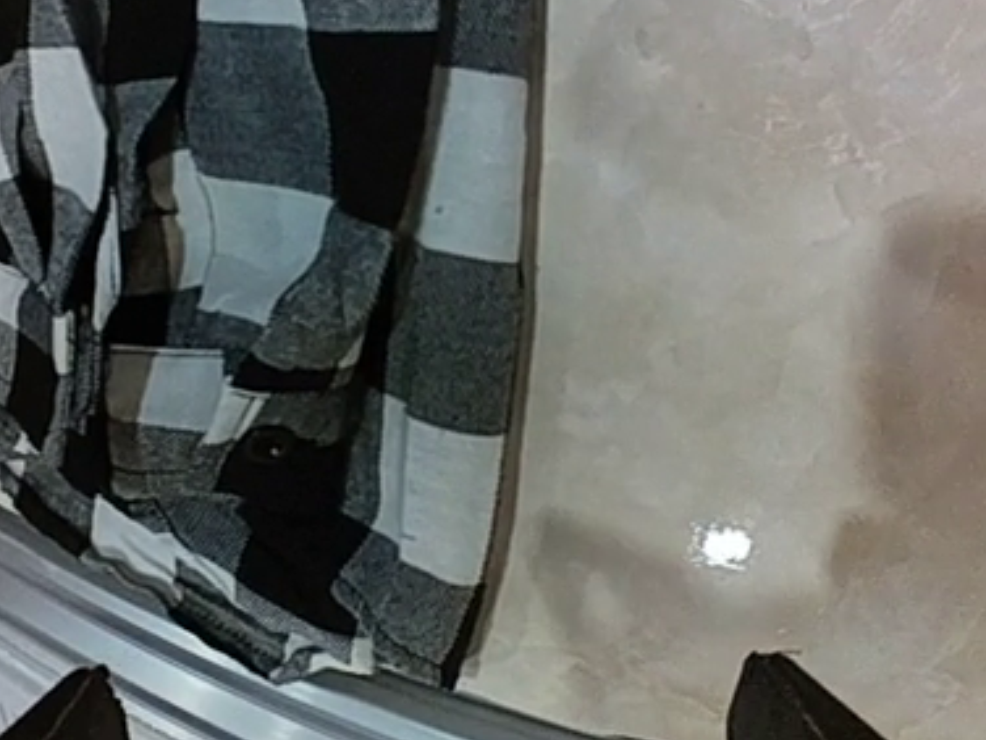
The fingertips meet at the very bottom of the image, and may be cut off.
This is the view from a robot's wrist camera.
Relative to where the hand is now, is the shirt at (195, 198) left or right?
left

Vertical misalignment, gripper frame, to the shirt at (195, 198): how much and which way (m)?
up 0.010 m

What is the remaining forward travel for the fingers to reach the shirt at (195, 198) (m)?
0.141 m

